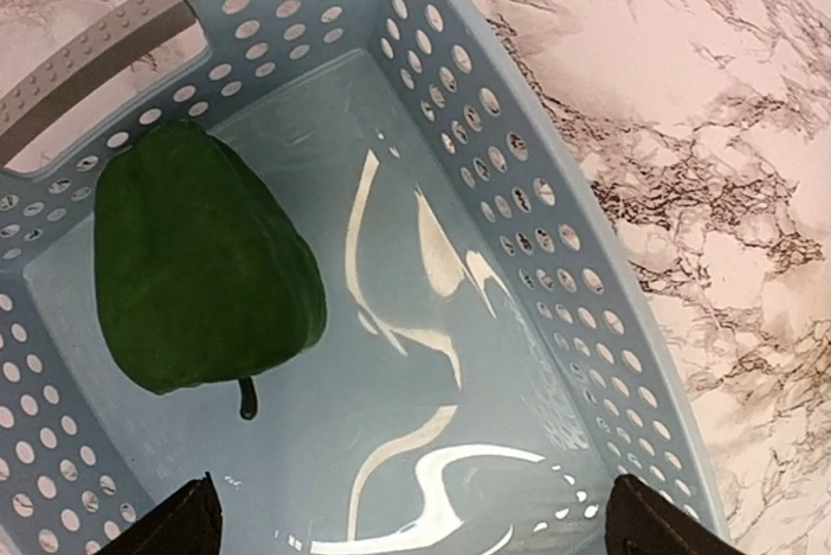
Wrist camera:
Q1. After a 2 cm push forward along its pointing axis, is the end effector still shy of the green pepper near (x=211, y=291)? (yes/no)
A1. yes

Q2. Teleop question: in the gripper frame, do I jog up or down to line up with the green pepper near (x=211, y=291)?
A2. up

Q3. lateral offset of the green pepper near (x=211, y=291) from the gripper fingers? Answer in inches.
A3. left by 2.2 in

